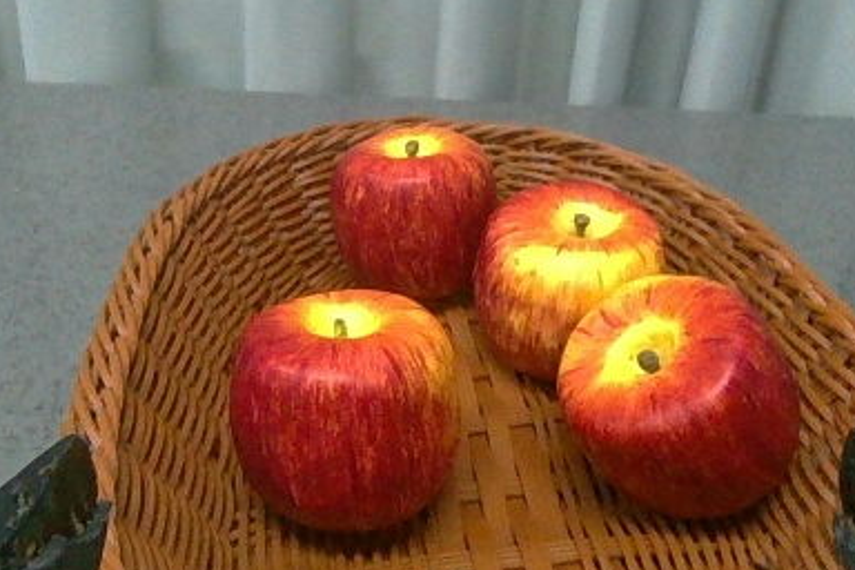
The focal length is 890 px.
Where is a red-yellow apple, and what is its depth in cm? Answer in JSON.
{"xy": [562, 243], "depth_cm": 31.1}
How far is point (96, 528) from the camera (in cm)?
9.5
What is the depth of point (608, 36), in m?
0.64
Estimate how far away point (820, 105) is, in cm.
66.4
